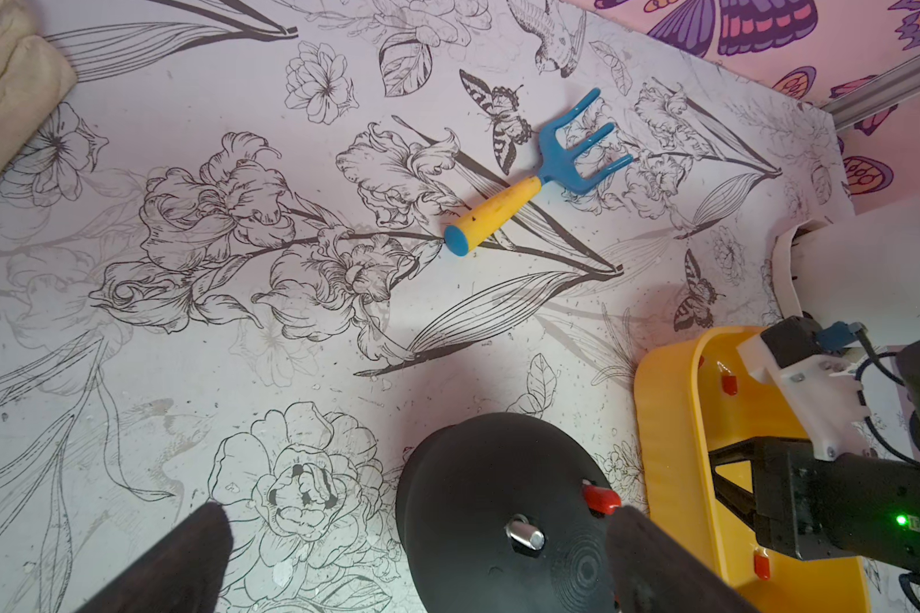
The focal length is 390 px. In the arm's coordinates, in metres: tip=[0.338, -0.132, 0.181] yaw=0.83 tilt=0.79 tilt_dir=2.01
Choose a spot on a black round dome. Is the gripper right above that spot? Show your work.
Black round dome: at (498, 466)
Going straight down, the gripper lands at: (324, 458)
Offset right in the picture: about 0.069 m
Offset up in the picture: about 0.003 m
Picture right, in the arm's axes = (cos(yaw), sin(yaw)) = (cos(0.83), sin(0.83)) = (0.675, 0.738)
Picture up, in the arm's axes = (-sin(yaw), cos(yaw)) = (-0.738, 0.675)
Move = offset right * picture right + offset up * picture up = 0.069 * (0.675, 0.738) + 0.003 * (-0.738, 0.675) = (0.044, 0.053) m
Target = tip + move = (0.338, -0.132) + (0.044, 0.053) = (0.382, -0.079) m
Distance to move = sqrt(0.044^2 + 0.053^2) = 0.069 m
Lined up (within 0.02 m)? 0.069 >= 0.02, so no
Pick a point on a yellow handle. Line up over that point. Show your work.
Yellow handle: at (483, 221)
Going straight down, the gripper lands at: (324, 458)
Offset right in the picture: about 0.108 m
Offset up in the picture: about 0.160 m
Picture right, in the arm's axes = (cos(yaw), sin(yaw)) = (cos(0.83), sin(0.83)) = (0.675, 0.738)
Picture up, in the arm's axes = (-sin(yaw), cos(yaw)) = (-0.738, 0.675)
Move = offset right * picture right + offset up * picture up = 0.108 * (0.675, 0.738) + 0.160 * (-0.738, 0.675) = (-0.045, 0.188) m
Target = tip + move = (0.338, -0.132) + (-0.045, 0.188) = (0.293, 0.056) m
Distance to move = sqrt((-0.045)^2 + 0.188^2) = 0.193 m
Already lined up (within 0.02 m)? 0.193 >= 0.02, so no
